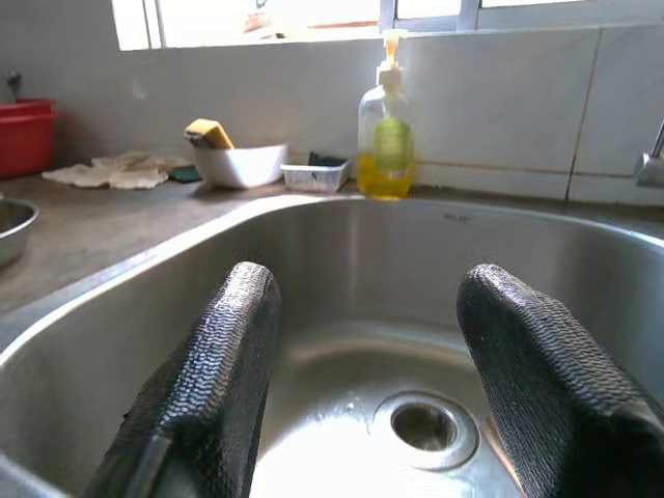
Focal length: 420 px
Q: At what distance from the camera does the spot at pixel (470, 477) appear (cm)? Leave out the unit.
A: 38.0
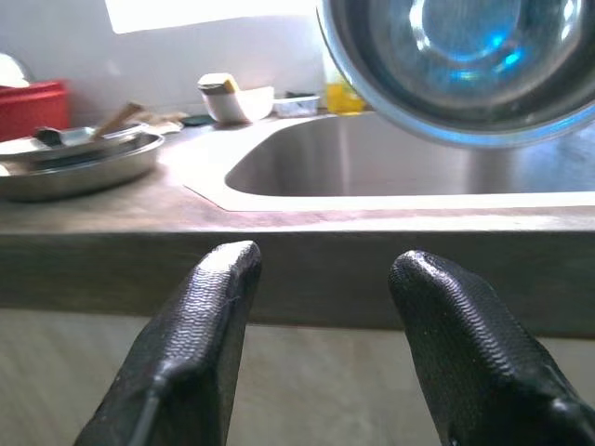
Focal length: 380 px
Q: At what distance from the camera does the spot at pixel (315, 98) appear (cm)? Leave out the unit.
A: 67.2
